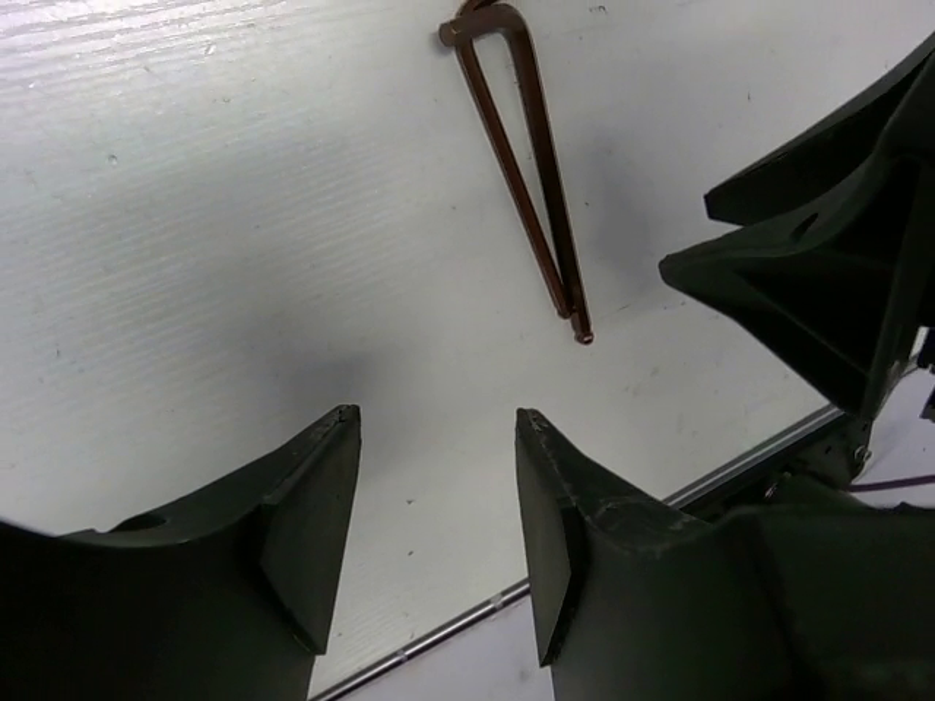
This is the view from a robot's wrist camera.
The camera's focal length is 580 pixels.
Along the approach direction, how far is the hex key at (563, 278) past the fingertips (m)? 0.122
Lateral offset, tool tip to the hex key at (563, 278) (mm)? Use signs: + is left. -56
